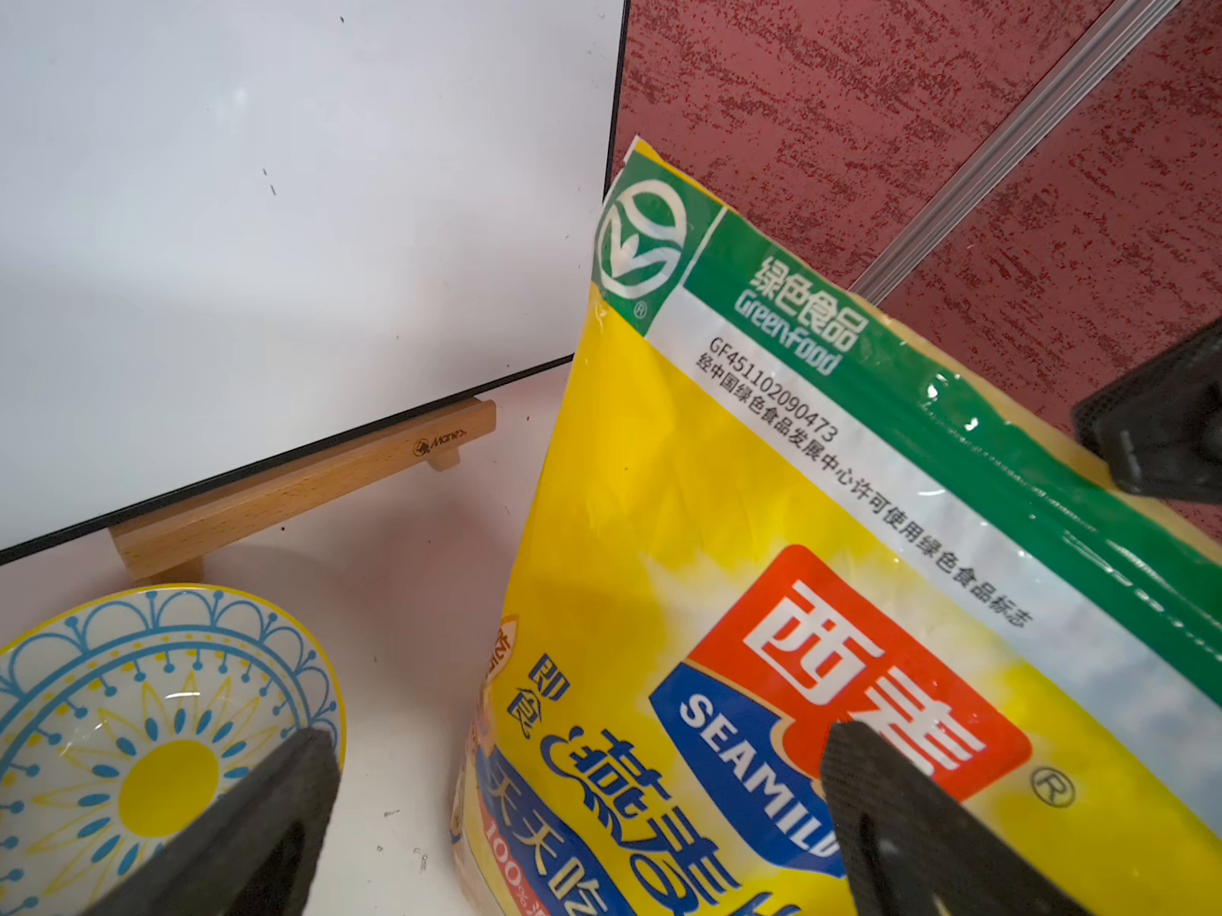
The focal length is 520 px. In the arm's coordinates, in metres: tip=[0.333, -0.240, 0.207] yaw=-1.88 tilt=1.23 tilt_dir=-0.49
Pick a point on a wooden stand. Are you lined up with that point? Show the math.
Wooden stand: pixel (303, 492)
Spot straight below the gripper: (384, 861)
Offset right in the image ≈ -0.079 m
Offset up in the image ≈ 0.128 m
Image right, in the arm's axes = (cos(yaw), sin(yaw)) = (cos(-1.88), sin(-1.88)) = (-0.304, -0.953)
Image up, in the arm's axes = (-sin(yaw), cos(yaw)) = (0.953, -0.304)
Move = offset right × image right + offset up × image up = -0.079 × (-0.304, -0.953) + 0.128 × (0.953, -0.304) = (0.146, 0.036) m
Target = tip + move = (0.333, -0.240) + (0.146, 0.036) = (0.479, -0.204) m
Distance to move = √(0.146² + 0.036²) = 0.150 m
Lined up (within 0.02 m)? 0.150 ≥ 0.02, so no
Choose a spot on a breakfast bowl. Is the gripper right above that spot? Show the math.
Breakfast bowl: pixel (8, 718)
Spot straight below the gripper: (384, 861)
Offset right in the image ≈ -0.139 m
Offset up in the image ≈ 0.029 m
Image right, in the arm's axes = (cos(yaw), sin(yaw)) = (cos(-1.88), sin(-1.88)) = (-0.304, -0.953)
Image up, in the arm's axes = (-sin(yaw), cos(yaw)) = (0.953, -0.304)
Move = offset right × image right + offset up × image up = -0.139 × (-0.304, -0.953) + 0.029 × (0.953, -0.304) = (0.070, 0.124) m
Target = tip + move = (0.333, -0.240) + (0.070, 0.124) = (0.403, -0.116) m
Distance to move = √(0.070² + 0.124²) = 0.142 m
Lined up (within 0.02 m)? 0.142 ≥ 0.02, so no
